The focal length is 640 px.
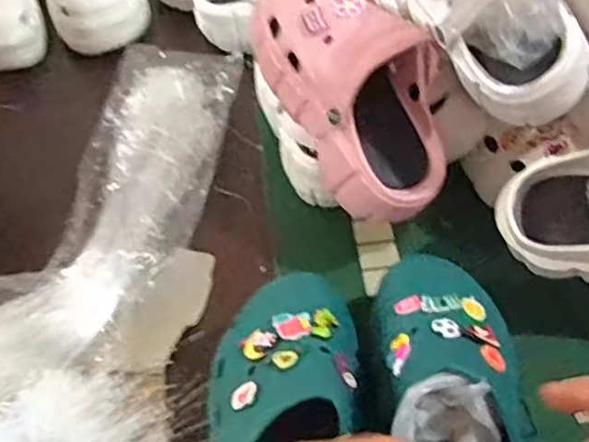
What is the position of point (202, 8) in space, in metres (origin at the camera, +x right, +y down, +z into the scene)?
(-0.105, -0.257, 0.794)

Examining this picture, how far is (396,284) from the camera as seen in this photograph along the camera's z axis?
524mm

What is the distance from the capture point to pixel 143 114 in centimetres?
72.1

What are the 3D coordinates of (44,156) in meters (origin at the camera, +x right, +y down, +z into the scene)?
(-0.273, -0.074, 0.772)

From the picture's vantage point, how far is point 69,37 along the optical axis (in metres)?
0.83

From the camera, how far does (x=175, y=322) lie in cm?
59.3

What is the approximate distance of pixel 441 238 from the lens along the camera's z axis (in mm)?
645

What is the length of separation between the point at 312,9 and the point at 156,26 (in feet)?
1.30

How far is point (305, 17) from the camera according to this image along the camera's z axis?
21.38 inches

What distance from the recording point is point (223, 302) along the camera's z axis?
0.61 metres

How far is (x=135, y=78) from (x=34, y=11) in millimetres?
153

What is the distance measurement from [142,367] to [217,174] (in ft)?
0.73

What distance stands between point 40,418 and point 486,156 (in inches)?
17.77

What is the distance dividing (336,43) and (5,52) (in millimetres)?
445

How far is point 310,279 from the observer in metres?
0.53

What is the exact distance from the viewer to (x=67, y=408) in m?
0.53

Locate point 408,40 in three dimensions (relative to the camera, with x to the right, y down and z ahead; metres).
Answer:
(0.096, -0.149, 0.515)

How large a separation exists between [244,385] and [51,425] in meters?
0.17
